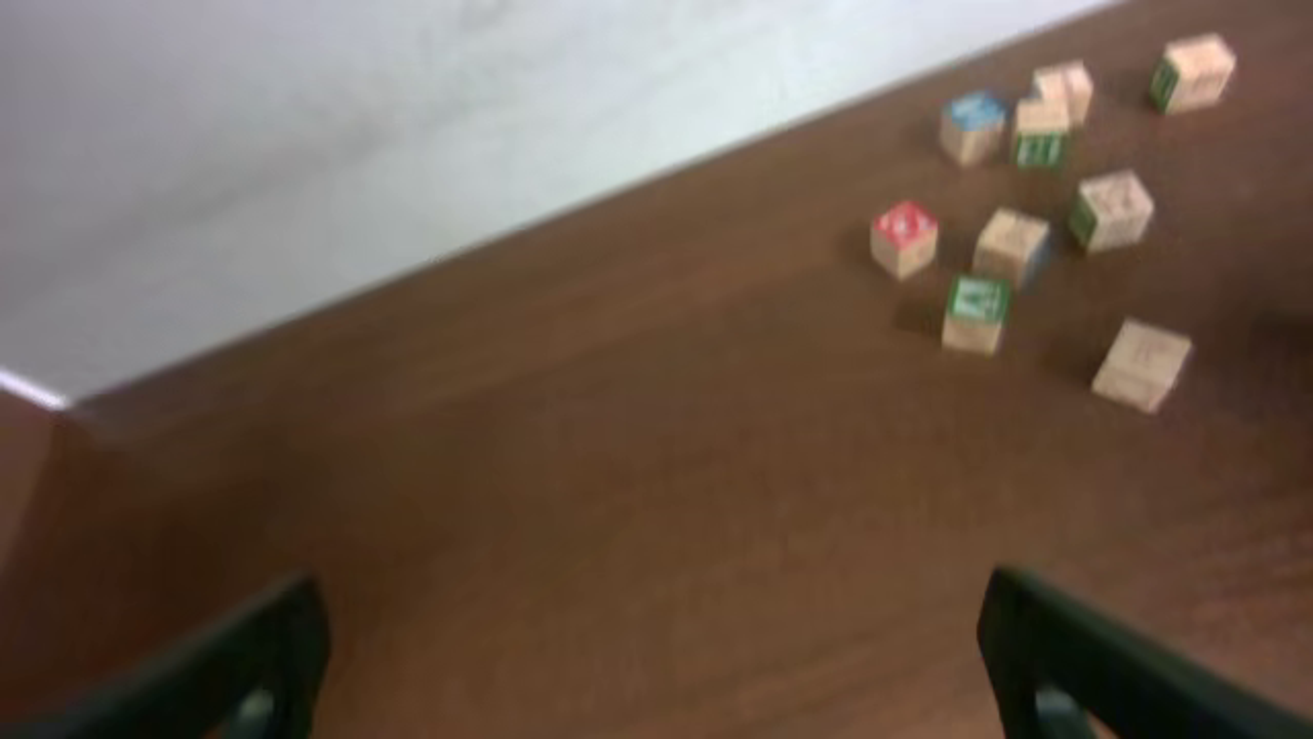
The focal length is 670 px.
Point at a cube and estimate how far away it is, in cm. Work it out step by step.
Pixel: (1137, 376)
Endpoints: (1124, 402), (1161, 329)
Size in the image = sqrt((1161 - 1124)^2 + (402 - 329)^2) = 82 px
Actual size: about 4.2 cm
Distance = focal length * actual size / size in the image = 670 * 4.2 / 82 = 34.3 cm
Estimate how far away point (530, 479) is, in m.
0.439
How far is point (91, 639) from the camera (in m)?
0.470
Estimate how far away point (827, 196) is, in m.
0.499
